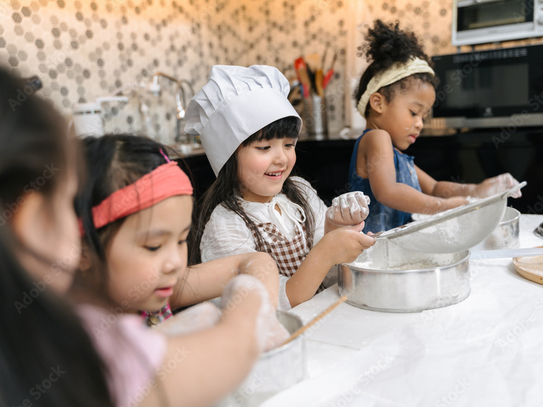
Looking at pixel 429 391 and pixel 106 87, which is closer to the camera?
pixel 429 391

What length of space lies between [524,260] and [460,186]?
0.66 meters

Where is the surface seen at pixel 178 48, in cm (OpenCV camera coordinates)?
(-55, -91, 274)

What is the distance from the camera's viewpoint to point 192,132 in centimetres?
123

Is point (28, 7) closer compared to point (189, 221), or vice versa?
point (189, 221)

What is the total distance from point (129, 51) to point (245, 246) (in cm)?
175

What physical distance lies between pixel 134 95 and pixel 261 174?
63.2 inches

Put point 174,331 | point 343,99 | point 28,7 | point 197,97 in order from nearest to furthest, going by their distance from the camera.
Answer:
point 174,331 < point 197,97 < point 28,7 < point 343,99

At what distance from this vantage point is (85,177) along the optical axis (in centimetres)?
54

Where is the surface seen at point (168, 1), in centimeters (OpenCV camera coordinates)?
(-58, -114, 263)

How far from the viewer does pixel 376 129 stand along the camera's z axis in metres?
1.56

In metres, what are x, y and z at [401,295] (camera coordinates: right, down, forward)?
(0.22, 0.15, 0.76)

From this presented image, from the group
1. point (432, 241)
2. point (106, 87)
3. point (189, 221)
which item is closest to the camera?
point (189, 221)

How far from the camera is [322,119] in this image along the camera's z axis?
2993mm

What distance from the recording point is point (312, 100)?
2.96 m

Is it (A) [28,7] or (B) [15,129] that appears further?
(A) [28,7]

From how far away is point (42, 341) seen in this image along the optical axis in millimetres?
396

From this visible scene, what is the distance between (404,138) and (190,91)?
1.60 metres

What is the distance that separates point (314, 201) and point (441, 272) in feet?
2.23

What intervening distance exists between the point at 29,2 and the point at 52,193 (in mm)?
1948

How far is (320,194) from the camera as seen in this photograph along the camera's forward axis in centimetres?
269

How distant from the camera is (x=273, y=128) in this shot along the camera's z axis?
44.5 inches

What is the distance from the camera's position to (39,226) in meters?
0.42
